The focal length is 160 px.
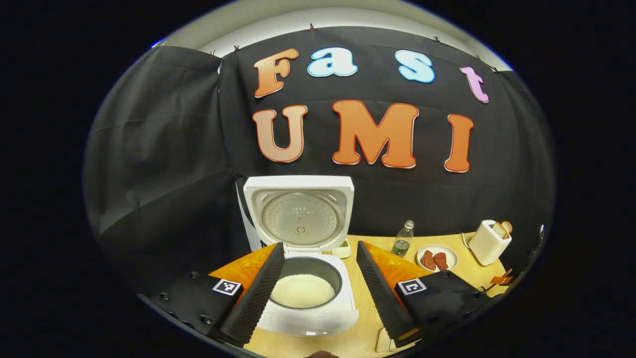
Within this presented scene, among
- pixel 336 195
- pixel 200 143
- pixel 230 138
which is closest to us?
pixel 336 195

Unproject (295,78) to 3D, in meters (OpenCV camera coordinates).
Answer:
(-0.105, -0.554, 0.603)

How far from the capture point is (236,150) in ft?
2.840

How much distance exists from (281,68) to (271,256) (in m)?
0.881

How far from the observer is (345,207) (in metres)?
0.340

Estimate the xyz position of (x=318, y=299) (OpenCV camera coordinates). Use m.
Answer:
(0.004, 0.369, 0.324)

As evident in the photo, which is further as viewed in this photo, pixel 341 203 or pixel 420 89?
pixel 420 89

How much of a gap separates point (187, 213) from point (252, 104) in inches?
28.72

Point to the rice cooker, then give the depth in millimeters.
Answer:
(307, 293), 347 millimeters

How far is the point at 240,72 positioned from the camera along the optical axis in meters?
0.672

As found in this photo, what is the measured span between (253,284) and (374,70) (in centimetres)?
77.9

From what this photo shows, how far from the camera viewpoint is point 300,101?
0.637 metres

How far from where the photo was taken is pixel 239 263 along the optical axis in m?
0.097

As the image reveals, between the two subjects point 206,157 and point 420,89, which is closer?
point 420,89

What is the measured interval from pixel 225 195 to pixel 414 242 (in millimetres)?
1082

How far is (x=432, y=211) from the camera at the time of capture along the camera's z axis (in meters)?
0.591

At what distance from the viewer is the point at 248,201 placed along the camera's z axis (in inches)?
13.19

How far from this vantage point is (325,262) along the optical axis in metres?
0.380
